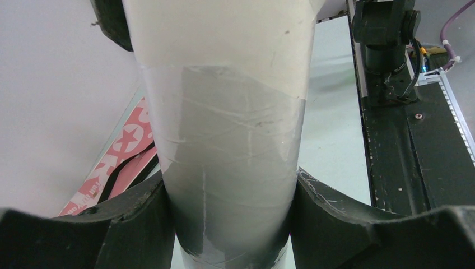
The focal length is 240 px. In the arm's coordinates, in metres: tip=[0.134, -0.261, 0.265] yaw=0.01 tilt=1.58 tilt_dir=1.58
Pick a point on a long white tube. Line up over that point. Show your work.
Long white tube: at (223, 50)
Where the gripper would land: (235, 163)
Offset right in the image ≈ 0.037 m (as if seen from straight overhead; perspective puts the point's pixel left of the landing spot)
Offset up in the image ≈ -0.028 m (as if seen from straight overhead; perspective puts the point's pixel above the landing spot)
Image right, in the arm's axes = (cos(yaw), sin(yaw)) = (cos(0.01), sin(0.01)) = (1.000, 0.010)
Image up, in the arm's axes = (-sin(yaw), cos(yaw)) = (-0.010, 1.000)
Move = offset right * image right + offset up * image up = 0.037 * (1.000, 0.010) + (-0.028) * (-0.010, 1.000) = (0.037, -0.028) m
New position = tip + move = (0.134, -0.261) + (0.037, -0.028) = (0.171, -0.289) m
Distance to move = sqrt(0.037^2 + (-0.028)^2) = 0.046 m
Already lined up (within 0.02 m)? 0.046 >= 0.02, so no
